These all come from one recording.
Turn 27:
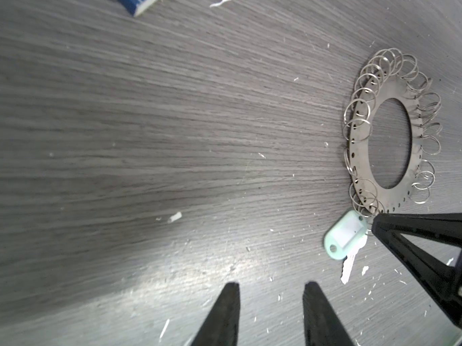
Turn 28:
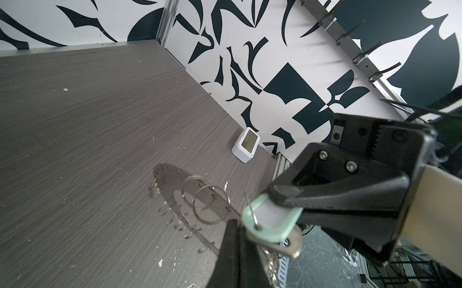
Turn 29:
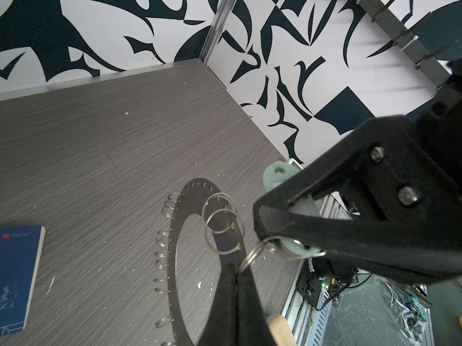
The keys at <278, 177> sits 10.9 centimeters from the camera.
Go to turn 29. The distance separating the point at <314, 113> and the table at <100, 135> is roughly 64.9 centimeters.
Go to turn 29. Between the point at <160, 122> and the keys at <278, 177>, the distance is 50.5 centimeters.
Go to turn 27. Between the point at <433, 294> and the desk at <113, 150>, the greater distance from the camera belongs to the point at <433, 294>.
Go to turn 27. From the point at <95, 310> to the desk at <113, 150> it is 6.9 centimeters.
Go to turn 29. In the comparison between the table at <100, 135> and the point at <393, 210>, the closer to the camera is the point at <393, 210>.
